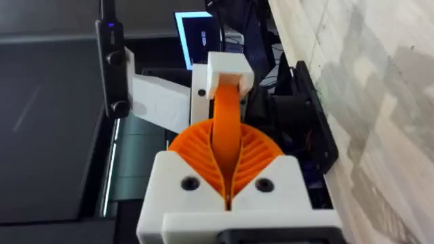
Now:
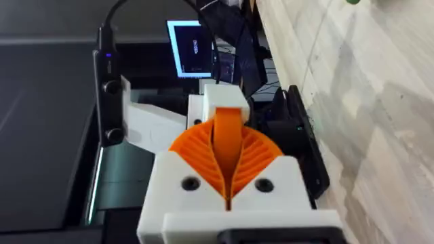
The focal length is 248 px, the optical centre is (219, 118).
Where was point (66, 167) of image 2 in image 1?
[80, 161]
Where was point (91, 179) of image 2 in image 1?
[104, 174]
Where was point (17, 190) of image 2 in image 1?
[35, 182]
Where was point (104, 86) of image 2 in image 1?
[108, 57]
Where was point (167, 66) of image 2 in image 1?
[176, 60]
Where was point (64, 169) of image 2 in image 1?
[78, 162]
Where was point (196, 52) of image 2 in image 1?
[204, 44]
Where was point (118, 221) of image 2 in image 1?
[130, 211]
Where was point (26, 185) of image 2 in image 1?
[43, 178]
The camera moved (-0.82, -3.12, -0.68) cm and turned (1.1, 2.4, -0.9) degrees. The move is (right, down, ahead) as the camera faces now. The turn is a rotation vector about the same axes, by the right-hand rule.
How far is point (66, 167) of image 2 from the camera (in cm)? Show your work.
Match in image 1: (80, 161)
Lens distortion: small
Corrected for the turn = (80, 161) rotated by (-1.1, -2.4, 0.9) degrees = (65, 165)
Shift in y = 165 - 167 = -2 px, too small to triangulate
Estimated depth ≈ 247.1 cm
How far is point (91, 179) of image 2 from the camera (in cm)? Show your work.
Match in image 1: (104, 174)
Lens distortion: small
Corrected for the turn = (104, 174) rotated by (-1.1, -2.4, 0.9) degrees = (90, 178)
Shift in x = 90 - 91 = -1 px, too small to triangulate
Estimated depth ≈ 273.6 cm
